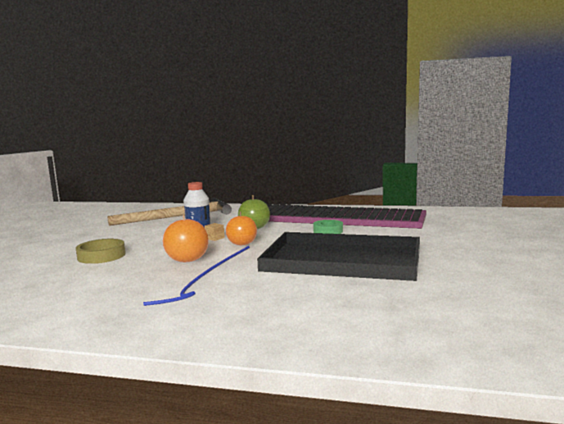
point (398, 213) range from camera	121 centimeters.
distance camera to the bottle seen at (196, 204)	112 centimeters.
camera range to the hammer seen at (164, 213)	131 centimeters.
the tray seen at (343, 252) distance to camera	98 centimeters.
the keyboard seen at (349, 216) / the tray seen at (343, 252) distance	24 centimeters.
